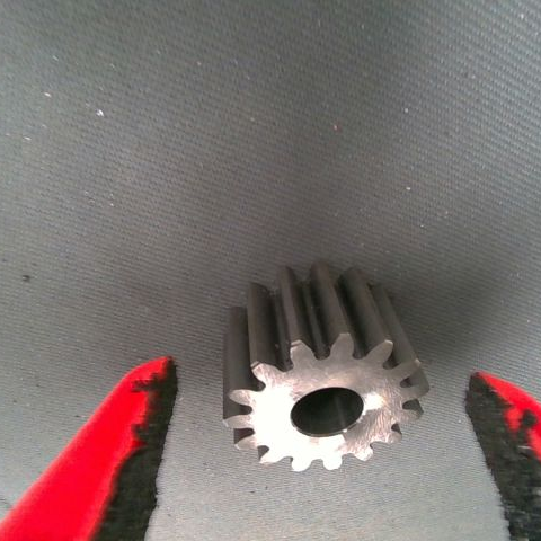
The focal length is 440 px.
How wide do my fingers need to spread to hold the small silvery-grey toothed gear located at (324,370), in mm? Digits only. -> 40
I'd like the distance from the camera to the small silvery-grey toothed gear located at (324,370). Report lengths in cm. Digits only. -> 8.1
